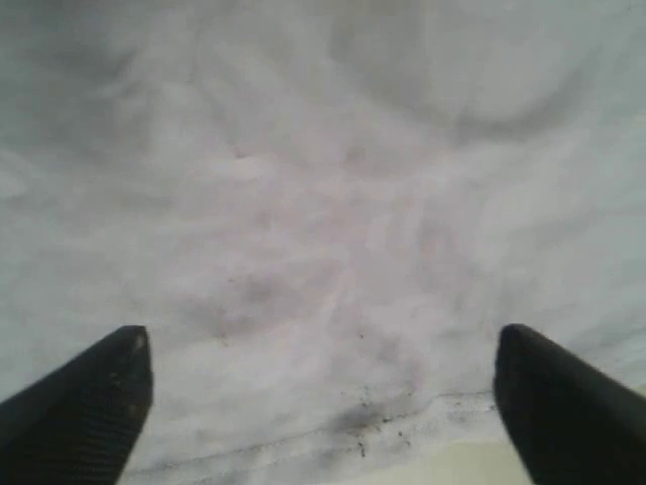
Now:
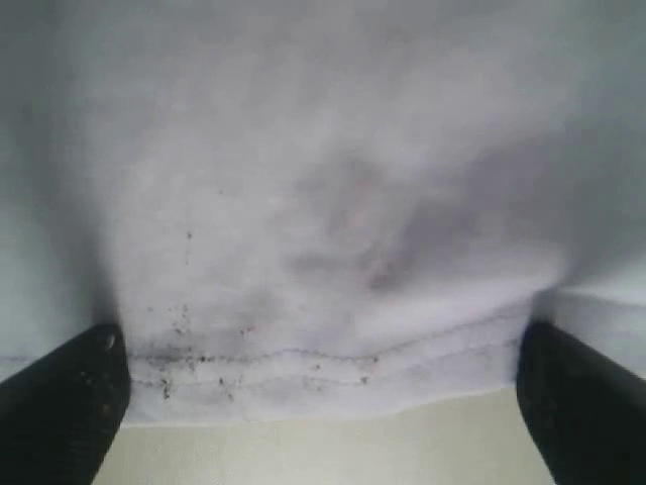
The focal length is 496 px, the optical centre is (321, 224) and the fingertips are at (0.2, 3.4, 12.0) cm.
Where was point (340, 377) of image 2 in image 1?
[475, 408]
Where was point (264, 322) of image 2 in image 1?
[421, 382]
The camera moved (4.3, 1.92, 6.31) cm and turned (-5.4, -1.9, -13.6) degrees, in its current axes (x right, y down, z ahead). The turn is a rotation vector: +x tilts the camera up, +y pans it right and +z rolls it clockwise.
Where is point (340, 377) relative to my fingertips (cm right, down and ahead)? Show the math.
Same point in image 1: (475, 408)
Lens distortion: small
With the camera's turn undone = (475, 408) rotated by (5.4, 1.9, 13.6) degrees = (446, 390)
Shift in x = 446 − 340 = 106 px
Pixels from centre = 446 − 321 = 125 px
Depth = (focal length × move right − pixels from centre × move ahead) ÷ shift = (496 × 4.3 − 125 × 6.31) ÷ 106 = (2132.8 − 788.75) ÷ 106 = 1344.05 ÷ 106 = 12.7 cm
Right of the camera = (x − centre x) × depth ÷ focal length = (340 − 321) × 12.7 ÷ 496 = 0.5 cm
Down from the camera = (y − centre y) × depth ÷ focal length = (377 − 224) × 12.7 ÷ 496 = 3.9 cm
Offset = (right, down, depth) − fingertips = (0.5, 3.9, 12.7) − (0.2, 3.4, 12.0) = (0.3, 0.5, 0.7) cm
Between the fingers? yes
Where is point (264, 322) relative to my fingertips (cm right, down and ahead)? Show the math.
Same point in image 1: (421, 382)
Lens distortion: small
With the camera's turn undone = (421, 382) rotated by (5.4, 1.9, 13.6) degrees = (401, 353)
Shift in x = 401 − 264 = 137 px
Pixels from centre = 401 − 321 = 80 px
Depth = (focal length × move right − pixels from centre × move ahead) ÷ shift = (496 × 4.3 − 80 × 6.31) ÷ 137 = (2132.8 − 504.8) ÷ 137 = 1628 ÷ 137 = 11.9 cm
Right of the camera = (x − centre x) × depth ÷ focal length = (264 − 321) × 11.9 ÷ 496 = -1.4 cm
Down from the camera = (y − centre y) × depth ÷ focal length = (322 − 224) × 11.9 ÷ 496 = 2.4 cm
Offset = (right, down, depth) − fingertips = (-1.4, 2.4, 11.9) − (0.2, 3.4, 12.0) = (-1.6, -1.0, -0.1) cm
Between the fingers? maybe
